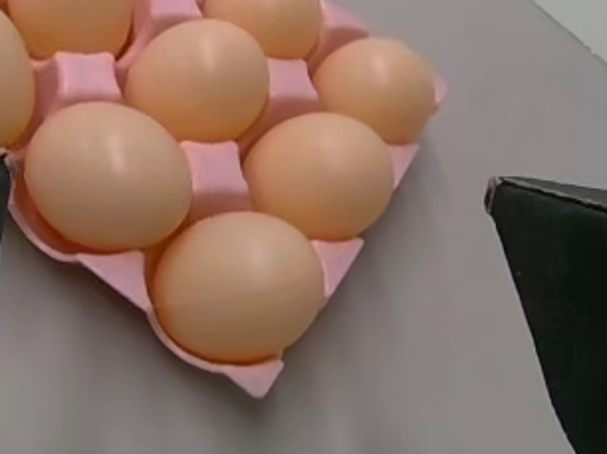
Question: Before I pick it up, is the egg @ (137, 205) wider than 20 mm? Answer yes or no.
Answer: Yes

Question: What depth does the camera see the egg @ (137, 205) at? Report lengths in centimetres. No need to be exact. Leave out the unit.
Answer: 20

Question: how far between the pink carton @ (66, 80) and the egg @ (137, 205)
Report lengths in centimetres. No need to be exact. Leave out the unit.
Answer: 5

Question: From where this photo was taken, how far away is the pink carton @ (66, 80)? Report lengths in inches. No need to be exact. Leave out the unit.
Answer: 9

